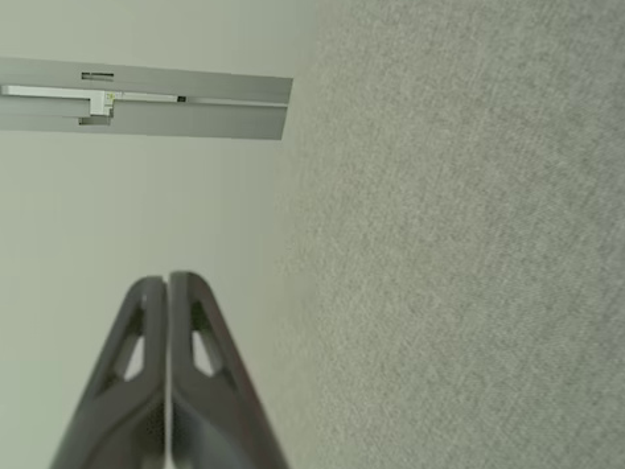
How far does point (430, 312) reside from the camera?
247 mm

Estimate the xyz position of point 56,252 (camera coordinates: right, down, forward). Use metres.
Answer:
(-0.314, 0.023, 0.770)

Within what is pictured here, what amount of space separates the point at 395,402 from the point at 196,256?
0.59 m

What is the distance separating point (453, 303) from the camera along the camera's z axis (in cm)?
23.4

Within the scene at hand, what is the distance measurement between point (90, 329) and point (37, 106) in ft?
1.05

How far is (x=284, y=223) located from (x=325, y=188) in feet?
0.24

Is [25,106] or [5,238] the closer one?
[25,106]

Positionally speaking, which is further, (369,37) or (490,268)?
(369,37)

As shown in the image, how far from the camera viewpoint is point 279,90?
749 mm

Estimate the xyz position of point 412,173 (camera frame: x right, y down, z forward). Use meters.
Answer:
(0.036, -0.023, 0.261)

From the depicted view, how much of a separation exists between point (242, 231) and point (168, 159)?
0.14m

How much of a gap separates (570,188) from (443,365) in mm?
77

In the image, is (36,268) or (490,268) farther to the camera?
(36,268)

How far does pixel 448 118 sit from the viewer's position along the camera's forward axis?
0.792 ft

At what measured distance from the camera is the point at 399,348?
0.868 feet

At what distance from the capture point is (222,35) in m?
0.70

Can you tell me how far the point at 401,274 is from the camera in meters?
0.27

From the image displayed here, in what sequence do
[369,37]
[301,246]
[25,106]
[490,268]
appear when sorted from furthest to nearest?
[25,106], [301,246], [369,37], [490,268]

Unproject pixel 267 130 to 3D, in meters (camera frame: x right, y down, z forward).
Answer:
(-0.051, -0.121, 0.770)

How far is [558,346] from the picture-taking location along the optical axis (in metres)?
0.19

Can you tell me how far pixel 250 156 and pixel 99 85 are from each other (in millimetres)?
197

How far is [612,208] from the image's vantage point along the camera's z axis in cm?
18.0

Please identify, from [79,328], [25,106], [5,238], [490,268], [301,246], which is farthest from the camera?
[79,328]
